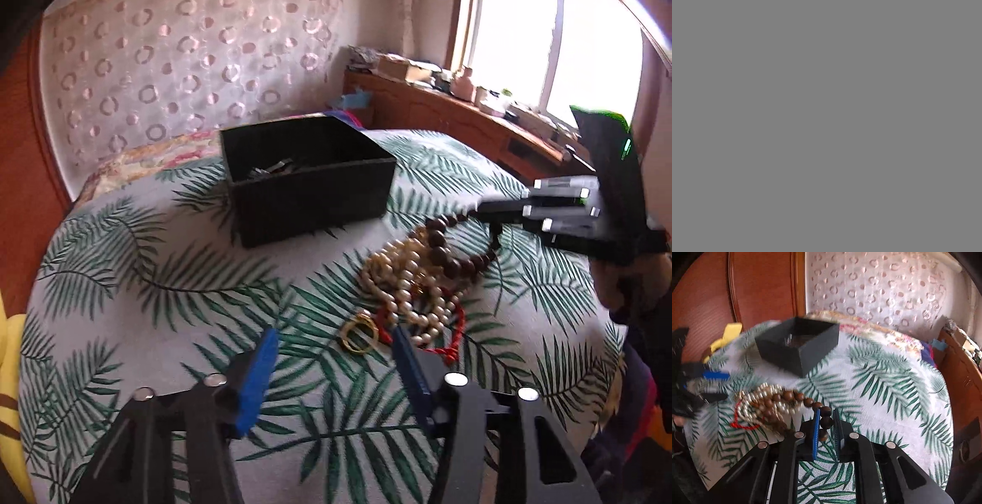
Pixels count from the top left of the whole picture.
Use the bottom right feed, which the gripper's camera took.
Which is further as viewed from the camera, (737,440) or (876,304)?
(876,304)

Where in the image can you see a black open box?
[798, 347]

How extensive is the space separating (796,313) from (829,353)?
1331 mm

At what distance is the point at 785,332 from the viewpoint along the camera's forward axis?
0.268 meters

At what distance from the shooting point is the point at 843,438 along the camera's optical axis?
0.078m

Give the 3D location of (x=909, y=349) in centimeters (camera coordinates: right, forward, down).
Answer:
(75.1, 85.7, -29.6)

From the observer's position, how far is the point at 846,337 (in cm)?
30.0

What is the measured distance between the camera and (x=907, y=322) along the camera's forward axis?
1.415 m

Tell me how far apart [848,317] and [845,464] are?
1.440 meters

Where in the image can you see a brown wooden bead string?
(788,396)

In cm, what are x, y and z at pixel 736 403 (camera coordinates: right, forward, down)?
(-15.5, 16.1, 3.5)

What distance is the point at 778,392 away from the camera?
0.157m

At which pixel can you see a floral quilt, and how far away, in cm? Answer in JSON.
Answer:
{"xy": [875, 329], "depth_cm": 107.8}

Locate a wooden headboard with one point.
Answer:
(730, 291)

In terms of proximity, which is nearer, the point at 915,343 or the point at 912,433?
the point at 912,433

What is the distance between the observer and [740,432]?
129 mm

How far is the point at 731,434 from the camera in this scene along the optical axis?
0.124 meters

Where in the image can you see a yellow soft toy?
(724, 337)

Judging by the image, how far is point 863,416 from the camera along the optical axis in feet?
0.500

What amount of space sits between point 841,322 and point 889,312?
1.024 metres

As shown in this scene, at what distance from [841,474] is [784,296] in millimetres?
1402

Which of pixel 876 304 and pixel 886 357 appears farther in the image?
pixel 876 304

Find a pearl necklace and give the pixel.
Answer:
(765, 399)
